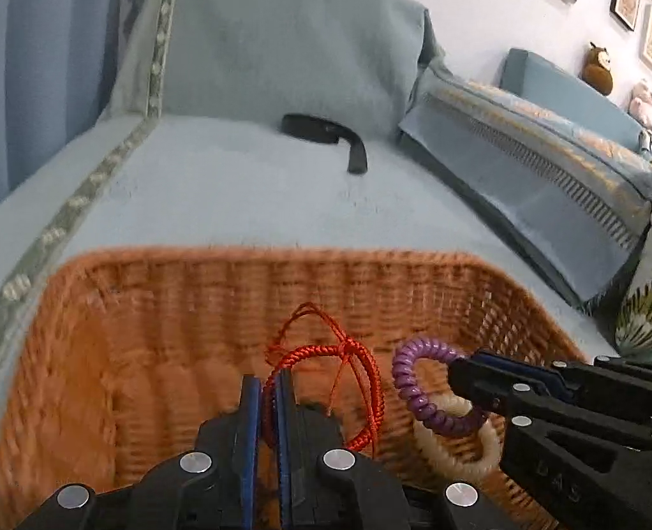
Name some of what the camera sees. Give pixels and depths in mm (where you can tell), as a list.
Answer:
- cream beaded bracelet (457, 455)
- orange wicker basket (167, 312): 198 mm
- red cord bracelet (333, 360)
- black strap (326, 134): 851 mm
- purple coil (411, 386): 160 mm

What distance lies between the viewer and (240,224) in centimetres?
38.8

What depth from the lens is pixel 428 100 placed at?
0.930m

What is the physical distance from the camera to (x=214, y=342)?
0.690ft

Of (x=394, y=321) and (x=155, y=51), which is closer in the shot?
(x=394, y=321)

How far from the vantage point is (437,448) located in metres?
0.177

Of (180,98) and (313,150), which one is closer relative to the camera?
(313,150)

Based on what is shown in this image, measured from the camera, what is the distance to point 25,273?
0.246 m

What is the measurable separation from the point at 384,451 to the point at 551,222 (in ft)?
1.597

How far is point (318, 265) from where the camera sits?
22.6cm

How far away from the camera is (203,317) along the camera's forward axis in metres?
0.205

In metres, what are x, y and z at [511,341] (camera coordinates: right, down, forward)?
(0.128, 0.049, 0.243)

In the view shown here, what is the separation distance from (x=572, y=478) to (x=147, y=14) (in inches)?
41.98

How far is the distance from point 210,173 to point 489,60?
3.795ft

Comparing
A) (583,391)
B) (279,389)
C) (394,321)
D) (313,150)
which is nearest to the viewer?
(279,389)

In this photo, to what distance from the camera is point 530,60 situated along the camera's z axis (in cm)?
107.4

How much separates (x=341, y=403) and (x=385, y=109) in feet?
3.007

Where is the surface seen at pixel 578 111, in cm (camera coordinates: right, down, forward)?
(96.6, -57.5, 116.6)
